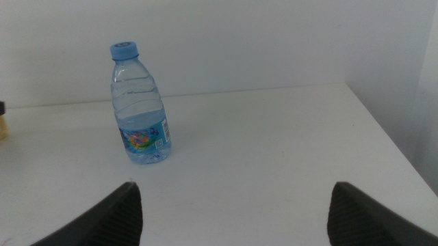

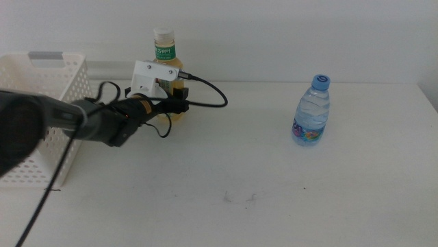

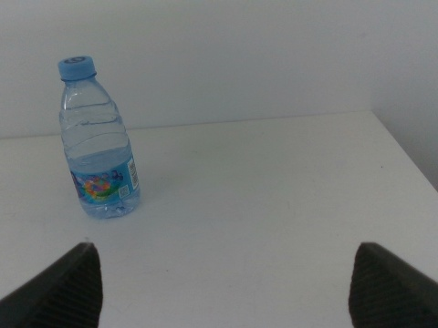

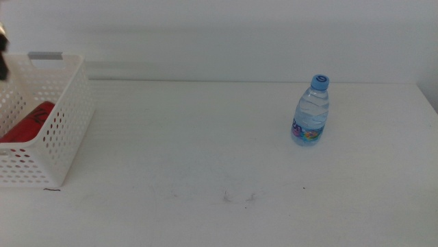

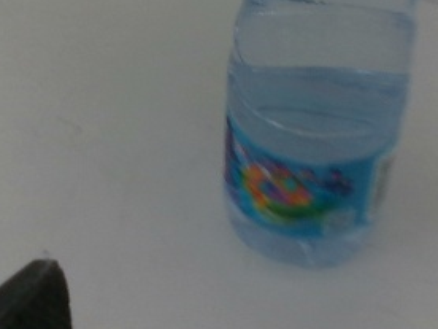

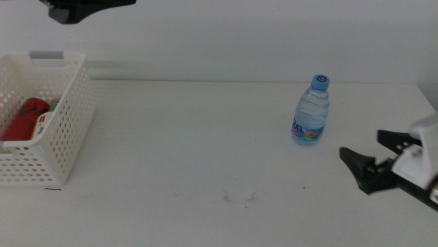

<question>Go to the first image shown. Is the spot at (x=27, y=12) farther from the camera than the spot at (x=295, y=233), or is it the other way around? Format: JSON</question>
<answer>{"estimate": "spot at (x=27, y=12)"}</answer>
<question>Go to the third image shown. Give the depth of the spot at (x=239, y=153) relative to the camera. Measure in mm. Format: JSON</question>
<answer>{"estimate_mm": 555}</answer>
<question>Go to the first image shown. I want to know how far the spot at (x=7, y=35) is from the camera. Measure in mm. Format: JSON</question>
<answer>{"estimate_mm": 608}</answer>
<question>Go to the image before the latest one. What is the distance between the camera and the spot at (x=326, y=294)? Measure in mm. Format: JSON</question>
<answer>{"estimate_mm": 284}</answer>
